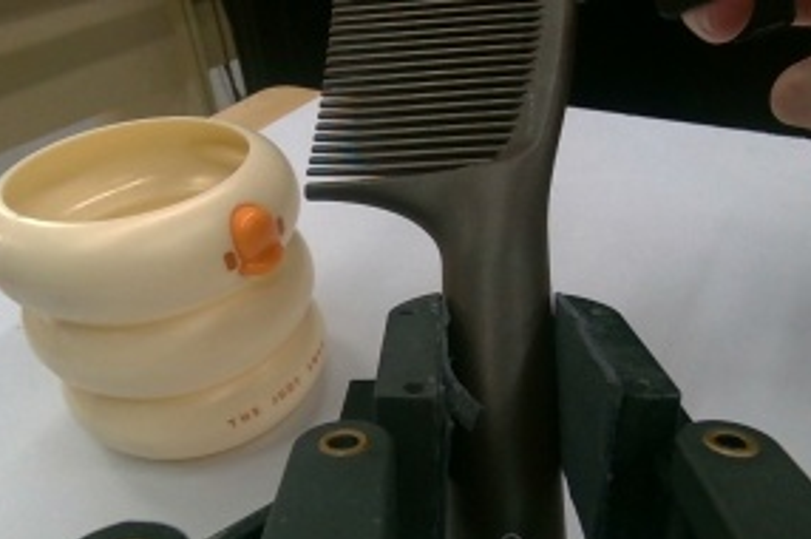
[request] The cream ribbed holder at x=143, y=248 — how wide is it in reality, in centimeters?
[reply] 9.7 centimeters.
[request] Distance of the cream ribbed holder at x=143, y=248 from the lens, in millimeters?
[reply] 176 millimeters.
